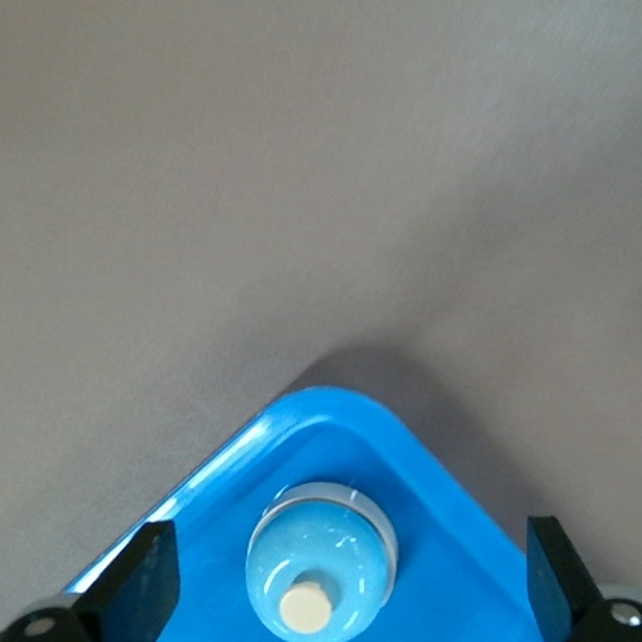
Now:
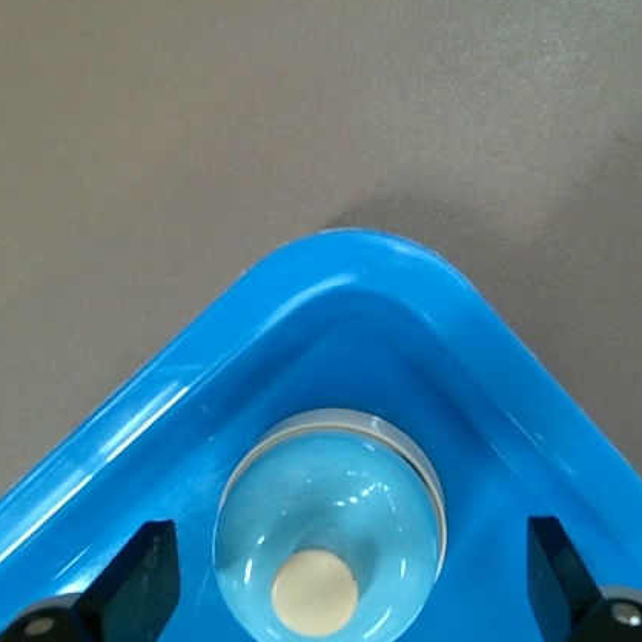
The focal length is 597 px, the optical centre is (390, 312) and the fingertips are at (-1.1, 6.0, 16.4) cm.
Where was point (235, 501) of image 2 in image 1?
[258, 546]
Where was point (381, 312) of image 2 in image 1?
[351, 431]
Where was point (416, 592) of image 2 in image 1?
[373, 602]
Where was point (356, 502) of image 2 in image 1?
[333, 549]
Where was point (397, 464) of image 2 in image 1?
[361, 525]
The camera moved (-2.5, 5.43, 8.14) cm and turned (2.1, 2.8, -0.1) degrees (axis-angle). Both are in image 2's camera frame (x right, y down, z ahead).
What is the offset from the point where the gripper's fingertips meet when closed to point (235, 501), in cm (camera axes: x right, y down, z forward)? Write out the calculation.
Match in image 1: (258, 546)
Lens distortion: small
Corrected for the turn = (258, 546) rotated by (-2.1, -2.8, 0.1) degrees = (224, 574)
Disparity in y = 574 − 501 = 73 px
Pixels from centre = 574 − 312 = 262 px
Depth = (focal length × move down − pixels from centre × move ahead) / disparity = (597 × 5.43 − 262 × 8.14) / 73 = (3241.71 − 2132.68) / 73 = 1109.03 / 73 = 15.2 cm
Right of the camera = (x − centre x) × depth / focal length = (235 − 390) × 15.2 / 597 = -3.9 cm
Down from the camera = (y − centre y) × depth / focal length = (501 − 312) × 15.2 / 597 = 4.8 cm
From the fingertips = (right, down, depth) − fingertips = (-3.9, 4.8, 15.2) − (-1.1, 6.0, 16.4) = (-2.8, -1.2, -1.2) cm
Is that point where the fingertips would close? maybe
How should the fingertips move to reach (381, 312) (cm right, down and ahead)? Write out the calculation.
Match in image 1: (351, 431)
Lens distortion: small
Corrected for the turn = (351, 431) rotated by (-2.1, -2.8, 0.1) degrees = (321, 454)
Disparity in y = 454 − 312 = 142 px
Pixels from centre = 454 − 312 = 142 px
Depth = (focal length × move down − pixels from centre × move ahead) / disparity = (597 × 5.43 − 142 × 8.14) / 142 = (3241.71 − 1155.88) / 142 = 2085.83 / 142 = 14.7 cm
Right of the camera = (x − centre x) × depth / focal length = (381 − 390) × 14.7 / 597 = -0.2 cm
Down from the camera = (y − centre y) × depth / focal length = (312 − 312) × 14.7 / 597 = 0.0 cm
From the fingertips = (right, down, depth) − fingertips = (-0.2, 0.0, 14.7) − (-1.1, 6.0, 16.4) = (0.9, -6.0, -1.7) cm
Is that point where the fingertips would close? no
